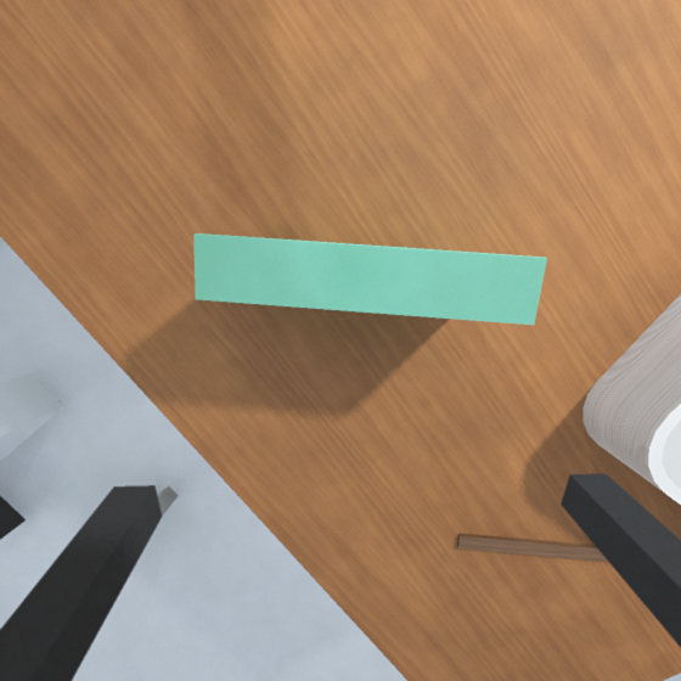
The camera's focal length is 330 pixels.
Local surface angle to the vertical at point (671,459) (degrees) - 90 degrees
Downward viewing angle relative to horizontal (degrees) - 78 degrees
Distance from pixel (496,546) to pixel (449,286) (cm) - 26cm
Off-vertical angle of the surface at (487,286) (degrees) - 90 degrees
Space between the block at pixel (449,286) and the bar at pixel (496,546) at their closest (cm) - 20cm
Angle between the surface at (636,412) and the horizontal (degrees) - 90 degrees
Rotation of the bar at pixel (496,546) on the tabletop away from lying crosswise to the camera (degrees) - 3 degrees
